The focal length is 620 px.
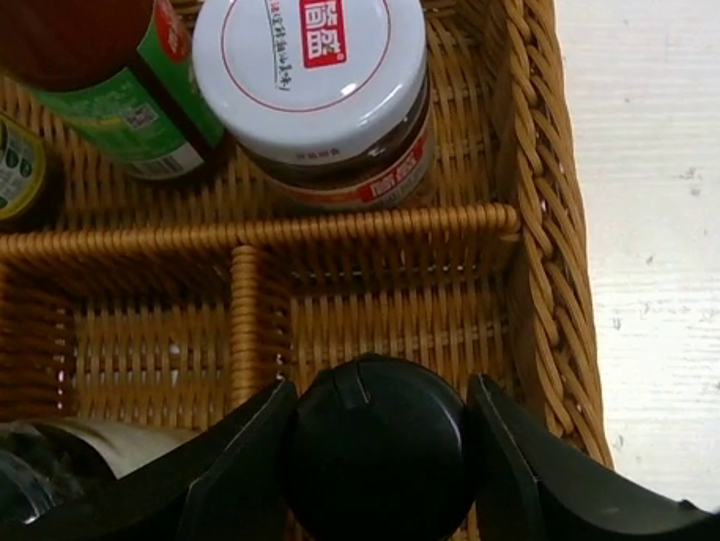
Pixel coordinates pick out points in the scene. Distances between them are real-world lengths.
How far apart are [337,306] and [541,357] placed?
88 millimetres

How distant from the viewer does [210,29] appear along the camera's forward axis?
0.168m

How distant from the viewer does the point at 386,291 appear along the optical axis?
9.40 inches

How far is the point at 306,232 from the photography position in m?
0.195

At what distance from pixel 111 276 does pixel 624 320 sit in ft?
0.628

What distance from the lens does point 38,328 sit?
0.224 m

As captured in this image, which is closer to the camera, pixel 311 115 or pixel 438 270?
pixel 311 115

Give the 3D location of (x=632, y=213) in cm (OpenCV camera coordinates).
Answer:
(11.1, -2.3, 24.7)

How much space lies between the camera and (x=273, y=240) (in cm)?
19.7

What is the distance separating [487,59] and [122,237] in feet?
0.493

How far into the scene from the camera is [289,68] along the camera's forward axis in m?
0.162

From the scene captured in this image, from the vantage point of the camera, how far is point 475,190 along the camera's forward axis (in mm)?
247

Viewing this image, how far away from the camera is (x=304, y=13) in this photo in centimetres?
16.6

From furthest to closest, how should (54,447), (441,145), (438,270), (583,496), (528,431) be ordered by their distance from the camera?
1. (441,145)
2. (438,270)
3. (54,447)
4. (528,431)
5. (583,496)

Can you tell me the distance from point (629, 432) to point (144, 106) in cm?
20.4

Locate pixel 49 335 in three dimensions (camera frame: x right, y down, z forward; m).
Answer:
(-0.112, 0.024, 0.231)

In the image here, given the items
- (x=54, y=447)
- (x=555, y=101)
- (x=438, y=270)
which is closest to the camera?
(x=54, y=447)

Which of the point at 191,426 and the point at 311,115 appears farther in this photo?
the point at 191,426

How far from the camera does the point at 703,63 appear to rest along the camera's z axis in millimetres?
262

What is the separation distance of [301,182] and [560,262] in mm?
79

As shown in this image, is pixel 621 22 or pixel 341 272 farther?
pixel 621 22

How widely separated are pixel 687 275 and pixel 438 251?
10.8 centimetres

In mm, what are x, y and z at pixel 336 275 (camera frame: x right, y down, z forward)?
(-8, 2, 230)
